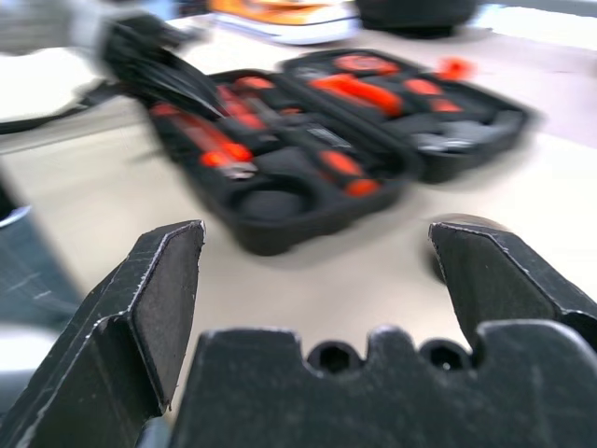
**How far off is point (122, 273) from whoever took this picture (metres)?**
0.067 metres

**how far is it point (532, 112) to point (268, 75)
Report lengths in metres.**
0.240 metres

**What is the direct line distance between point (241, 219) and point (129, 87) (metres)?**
0.179 metres

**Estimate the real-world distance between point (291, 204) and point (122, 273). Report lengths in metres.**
0.167 metres

